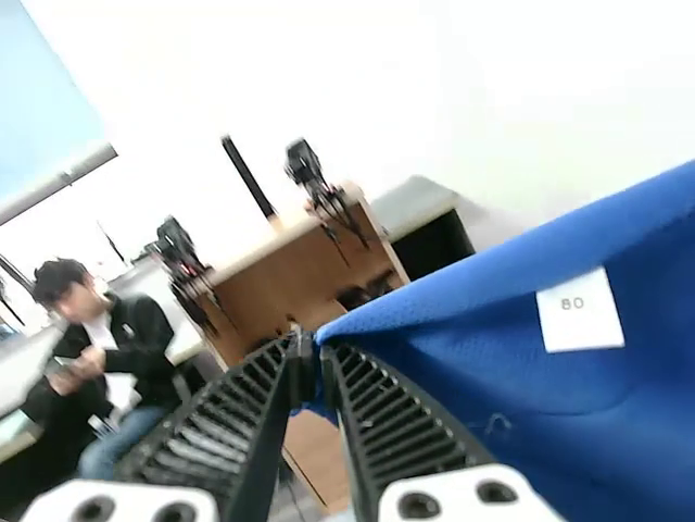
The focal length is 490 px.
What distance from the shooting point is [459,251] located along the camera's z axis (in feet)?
6.314

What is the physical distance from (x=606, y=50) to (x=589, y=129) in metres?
0.247

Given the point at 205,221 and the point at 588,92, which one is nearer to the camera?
the point at 588,92

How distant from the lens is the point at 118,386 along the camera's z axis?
2.030 meters

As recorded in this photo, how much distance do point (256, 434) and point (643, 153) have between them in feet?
4.172

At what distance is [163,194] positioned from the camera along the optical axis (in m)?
2.071

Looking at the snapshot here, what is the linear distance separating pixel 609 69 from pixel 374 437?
1181mm

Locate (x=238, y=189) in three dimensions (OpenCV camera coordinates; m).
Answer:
(-0.395, -0.269, 2.041)

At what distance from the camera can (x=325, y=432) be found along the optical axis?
56.29 inches

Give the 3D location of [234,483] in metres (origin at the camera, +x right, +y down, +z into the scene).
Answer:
(-0.016, 0.037, 0.079)

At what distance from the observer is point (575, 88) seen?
1.165 m

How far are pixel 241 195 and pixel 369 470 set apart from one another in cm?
202.2

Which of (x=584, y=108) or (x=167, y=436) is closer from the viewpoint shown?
(x=167, y=436)

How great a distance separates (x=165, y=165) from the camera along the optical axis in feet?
6.677

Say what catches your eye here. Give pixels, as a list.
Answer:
- white tag [579, 311]

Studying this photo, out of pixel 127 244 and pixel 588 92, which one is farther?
pixel 127 244

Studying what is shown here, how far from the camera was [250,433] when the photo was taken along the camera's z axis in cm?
9.2

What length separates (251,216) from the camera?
2.070 meters
